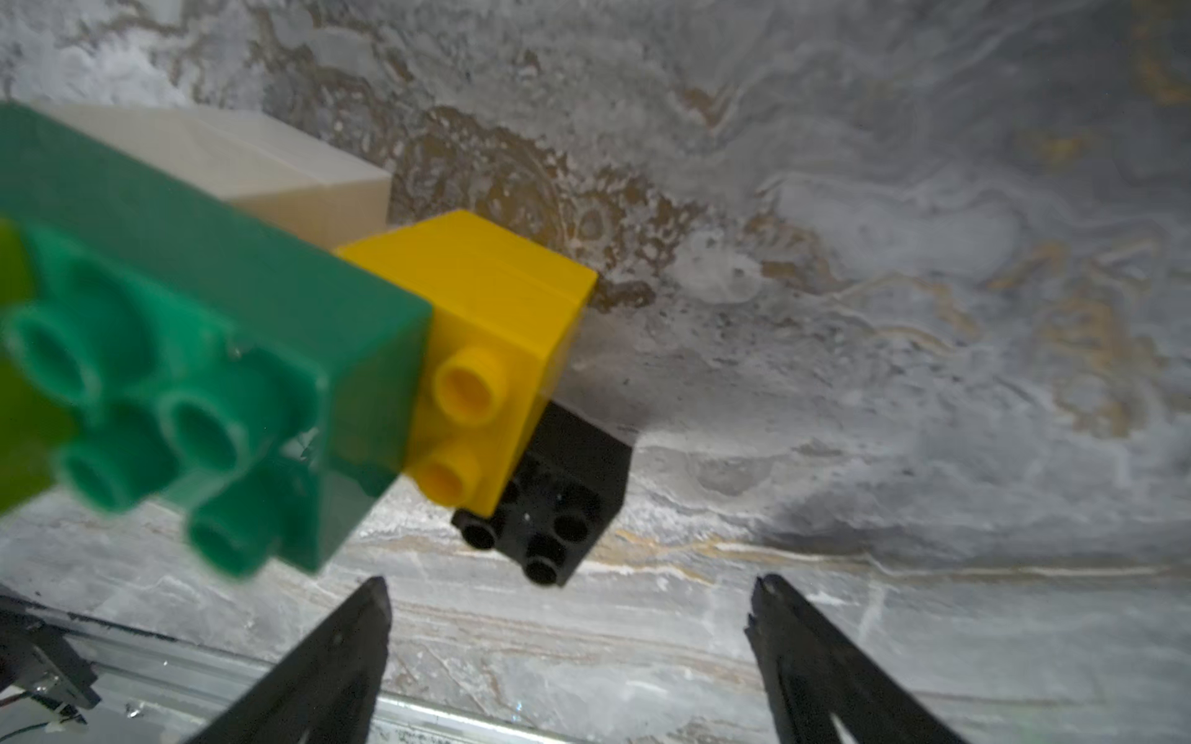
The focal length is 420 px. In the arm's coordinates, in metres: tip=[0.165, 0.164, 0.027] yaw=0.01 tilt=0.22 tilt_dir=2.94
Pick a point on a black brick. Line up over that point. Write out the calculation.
Black brick: at (555, 509)
Spot straight below the gripper: (583, 588)
Gap right in the image ~ -0.006 m
Gap up in the image ~ 0.022 m
Image right, in the arm's axes = (cos(yaw), sin(yaw)) = (cos(0.01), sin(0.01)) = (1.000, 0.010)
Image up, in the arm's axes = (-sin(yaw), cos(yaw)) = (-0.010, 1.000)
Move = gap right * image right + gap up * image up = -0.006 * (1.000, 0.010) + 0.022 * (-0.010, 1.000) = (-0.006, 0.022) m
Target = tip + move = (0.165, 0.164) + (-0.006, 0.022) = (0.159, 0.186) m
Distance to move = sqrt((-0.006)**2 + 0.022**2) = 0.023 m
Lined up before the move (within 0.02 m)? 0.023 >= 0.02, so no
